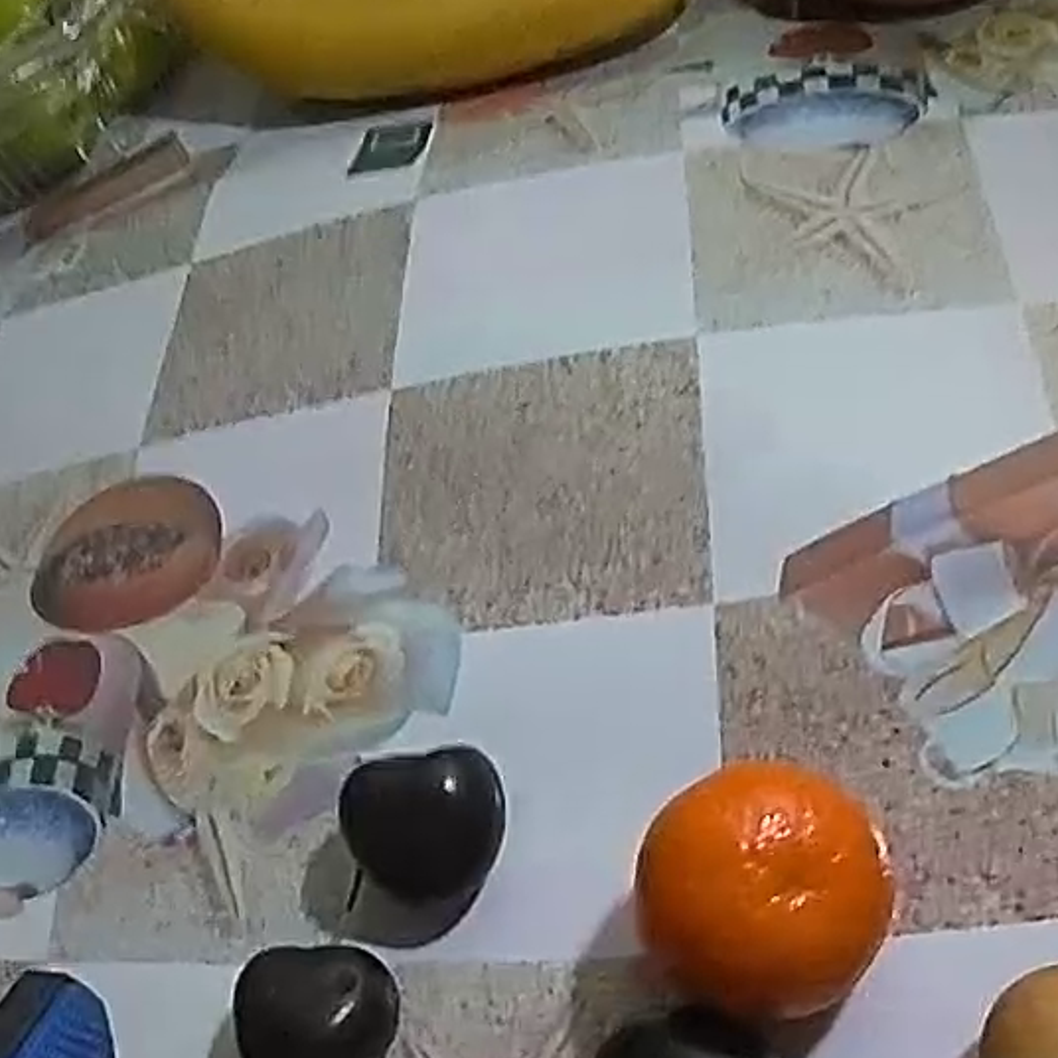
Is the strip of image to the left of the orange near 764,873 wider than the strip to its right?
yes

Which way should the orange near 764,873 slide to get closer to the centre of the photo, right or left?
left

